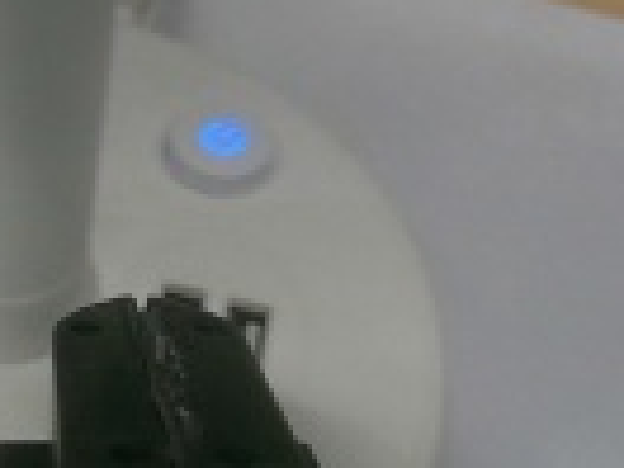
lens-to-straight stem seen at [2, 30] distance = 88mm.
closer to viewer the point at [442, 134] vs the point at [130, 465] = The point at [130, 465].
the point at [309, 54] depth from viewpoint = 222mm.
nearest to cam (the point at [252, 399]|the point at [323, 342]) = The point at [252, 399].
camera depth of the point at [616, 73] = 240mm.
